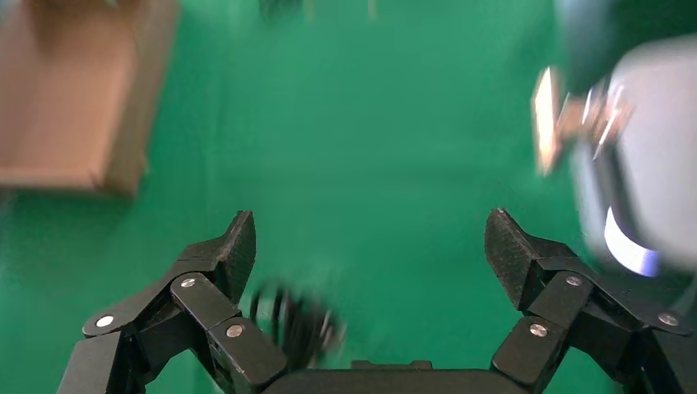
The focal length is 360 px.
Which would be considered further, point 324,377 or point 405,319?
point 405,319

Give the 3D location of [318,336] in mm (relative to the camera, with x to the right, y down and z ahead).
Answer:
(-26, 121, 307)

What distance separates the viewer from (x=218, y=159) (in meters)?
0.357

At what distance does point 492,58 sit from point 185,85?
0.313 m

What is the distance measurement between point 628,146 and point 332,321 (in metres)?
0.297

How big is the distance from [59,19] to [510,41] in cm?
51.0

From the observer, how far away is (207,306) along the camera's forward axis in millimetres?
94

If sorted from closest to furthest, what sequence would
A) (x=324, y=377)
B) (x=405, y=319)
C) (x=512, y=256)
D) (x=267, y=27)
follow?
1. (x=324, y=377)
2. (x=512, y=256)
3. (x=405, y=319)
4. (x=267, y=27)

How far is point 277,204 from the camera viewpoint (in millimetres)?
339

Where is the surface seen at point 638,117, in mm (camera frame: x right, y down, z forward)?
(253, -70, 310)

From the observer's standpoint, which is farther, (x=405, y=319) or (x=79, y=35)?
(x=79, y=35)

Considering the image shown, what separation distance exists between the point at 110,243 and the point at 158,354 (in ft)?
1.038

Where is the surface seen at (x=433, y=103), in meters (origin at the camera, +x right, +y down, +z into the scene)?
(0.080, -0.088, 0.338)

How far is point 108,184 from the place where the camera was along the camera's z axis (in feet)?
1.107

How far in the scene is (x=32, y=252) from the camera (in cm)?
36.5

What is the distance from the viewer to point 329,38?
0.367 metres

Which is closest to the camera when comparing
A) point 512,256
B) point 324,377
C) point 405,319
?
point 324,377

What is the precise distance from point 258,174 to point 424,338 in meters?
0.212

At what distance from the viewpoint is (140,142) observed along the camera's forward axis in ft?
1.200

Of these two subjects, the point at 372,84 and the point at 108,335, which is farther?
the point at 372,84

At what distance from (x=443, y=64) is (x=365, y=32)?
86 mm

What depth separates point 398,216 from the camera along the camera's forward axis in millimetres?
322

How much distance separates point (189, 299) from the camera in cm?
9.7
